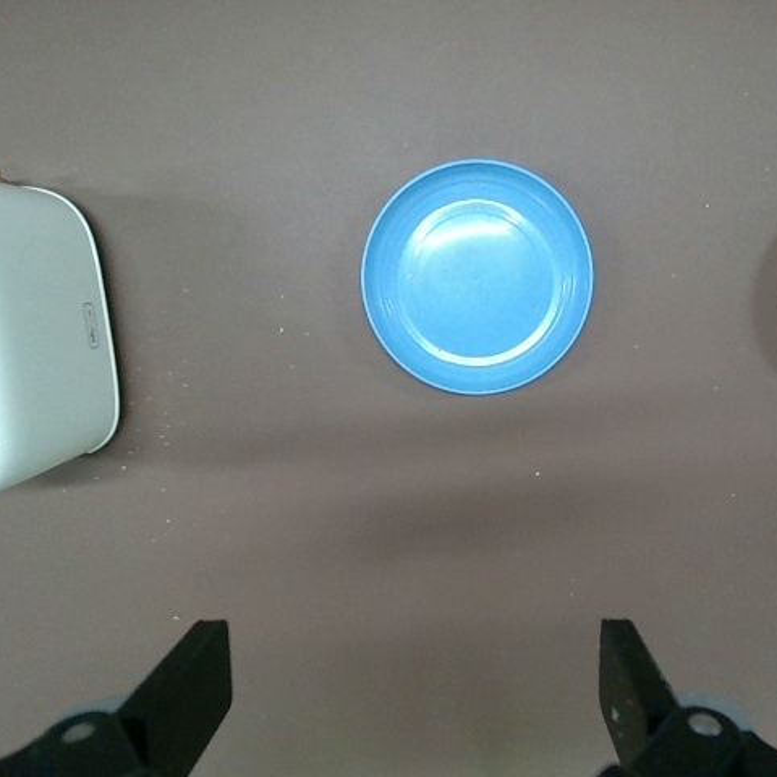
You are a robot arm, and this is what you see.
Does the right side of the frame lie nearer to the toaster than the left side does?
no
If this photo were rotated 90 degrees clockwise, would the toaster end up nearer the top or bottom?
top
